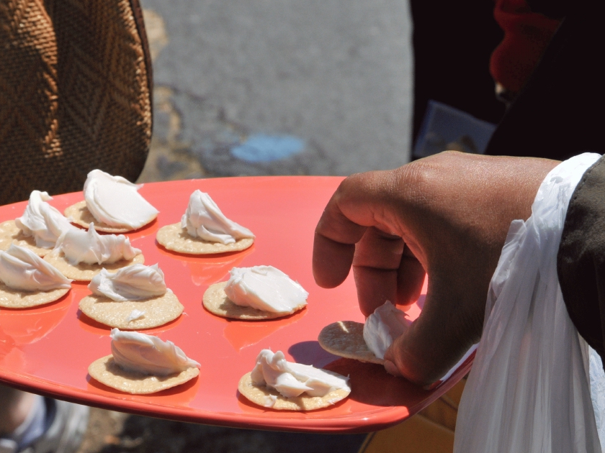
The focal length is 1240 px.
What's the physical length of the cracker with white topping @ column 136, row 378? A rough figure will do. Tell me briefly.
I'd put the cracker with white topping @ column 136, row 378 at 0.06 m.
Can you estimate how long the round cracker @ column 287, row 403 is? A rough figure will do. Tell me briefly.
0.06 m or so.
